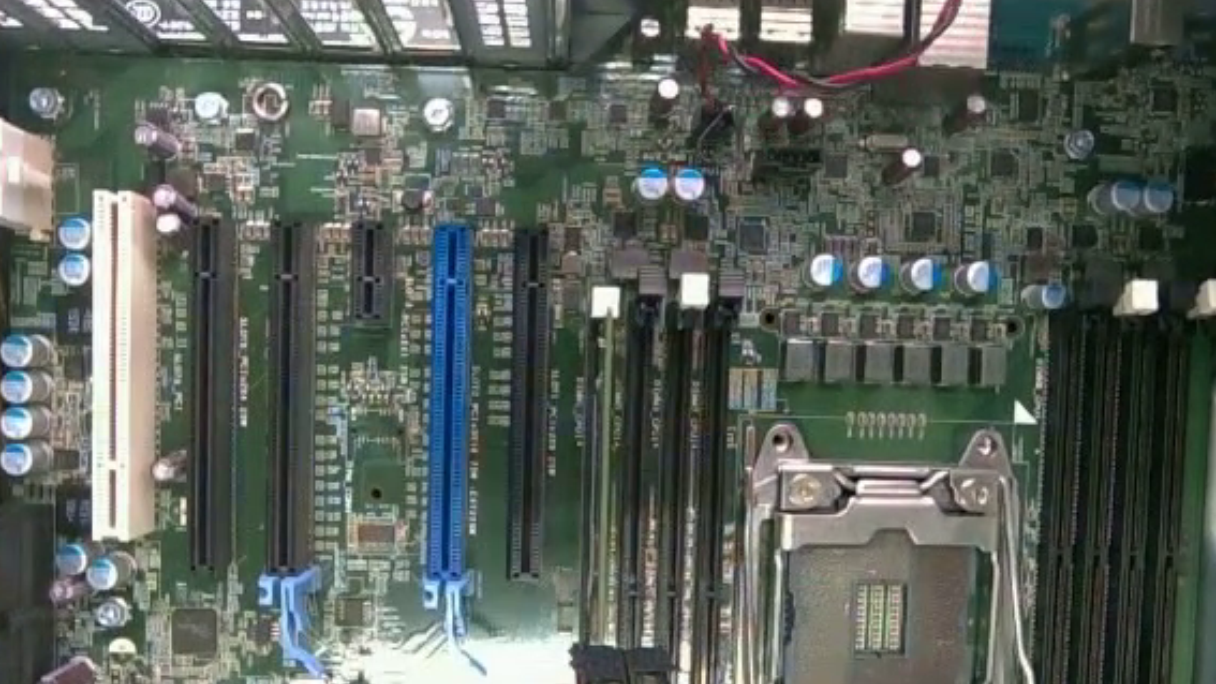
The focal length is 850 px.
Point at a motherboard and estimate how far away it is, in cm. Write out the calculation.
Pixel: (453, 378)
Endpoints: (24, 465), (1192, 443)
Size in the image = sqrt((1192 - 24)^2 + (465 - 443)^2) = 1168 px
True size: about 31.0 cm
Depth = focal length * true size / size in the image = 850 * 31.0 / 1168 = 22.6 cm
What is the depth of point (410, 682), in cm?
22.6
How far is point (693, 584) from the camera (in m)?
0.227
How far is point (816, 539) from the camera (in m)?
0.220
